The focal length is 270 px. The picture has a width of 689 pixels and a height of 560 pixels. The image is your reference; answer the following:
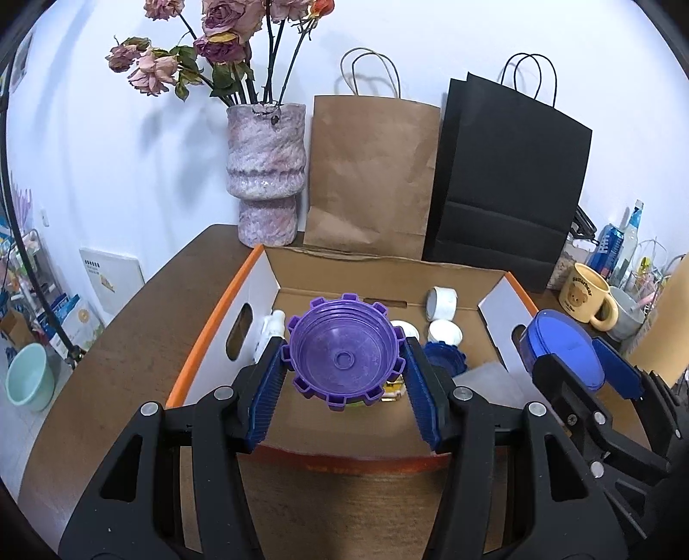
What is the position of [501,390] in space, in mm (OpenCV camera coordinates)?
(140, 104, 188)

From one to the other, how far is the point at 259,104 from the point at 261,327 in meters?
0.29

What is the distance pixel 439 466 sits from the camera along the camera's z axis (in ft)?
0.48

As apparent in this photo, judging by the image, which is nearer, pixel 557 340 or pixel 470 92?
pixel 557 340

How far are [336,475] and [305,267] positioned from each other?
23.3 cm

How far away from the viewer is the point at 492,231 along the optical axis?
1.196 ft

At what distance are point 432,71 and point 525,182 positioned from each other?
0.24m

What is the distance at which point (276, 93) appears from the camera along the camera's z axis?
381mm

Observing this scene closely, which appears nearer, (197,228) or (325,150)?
(325,150)

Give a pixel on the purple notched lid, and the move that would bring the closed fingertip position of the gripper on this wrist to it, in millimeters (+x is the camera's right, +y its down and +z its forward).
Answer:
[343,360], offset (1, 6, -11)

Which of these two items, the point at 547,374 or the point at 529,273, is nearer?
the point at 547,374

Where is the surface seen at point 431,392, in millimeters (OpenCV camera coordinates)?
(30, 40, 79)

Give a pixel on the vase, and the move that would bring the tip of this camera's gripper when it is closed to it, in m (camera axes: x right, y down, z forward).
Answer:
[267,164], offset (-0.106, -0.188, 0.212)

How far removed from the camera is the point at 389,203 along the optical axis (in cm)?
40.3

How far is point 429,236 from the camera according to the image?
1.359 ft

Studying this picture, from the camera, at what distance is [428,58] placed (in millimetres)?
320

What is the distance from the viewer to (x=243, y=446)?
62 mm

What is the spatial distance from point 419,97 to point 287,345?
17.43 inches

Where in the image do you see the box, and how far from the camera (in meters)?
[267, 276], 0.306 meters

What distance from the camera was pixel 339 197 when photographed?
16.66 inches
